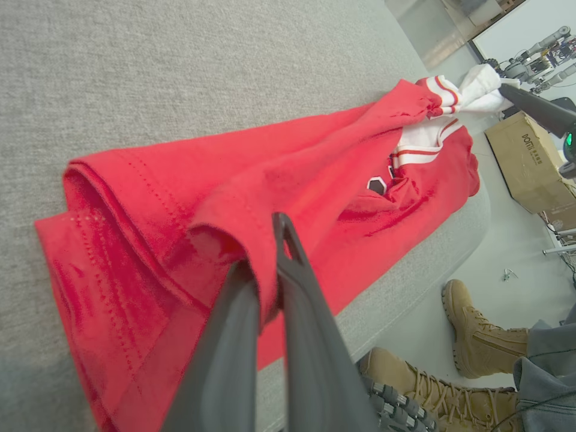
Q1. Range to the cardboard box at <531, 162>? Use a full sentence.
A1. Measured from the camera, the cardboard box at <531, 162> is 1937 mm away.

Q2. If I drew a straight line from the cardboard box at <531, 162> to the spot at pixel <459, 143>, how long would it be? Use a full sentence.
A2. The straight-line distance between the cardboard box at <531, 162> and the spot at pixel <459, 143> is 2085 mm.

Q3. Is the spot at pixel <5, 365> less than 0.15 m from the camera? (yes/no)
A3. yes

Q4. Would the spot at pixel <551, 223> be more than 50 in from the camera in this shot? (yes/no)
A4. yes

